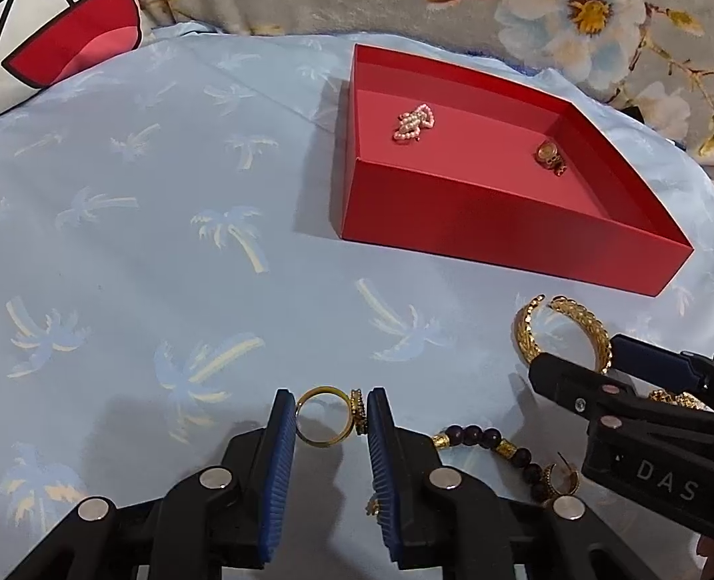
farther from lens, pixel (643, 193) or pixel (457, 185): Pixel (643, 193).
depth order pixel (243, 188) vs pixel (219, 29) - farther: Pixel (219, 29).
pixel (275, 485) distance from lens: 79 millimeters.
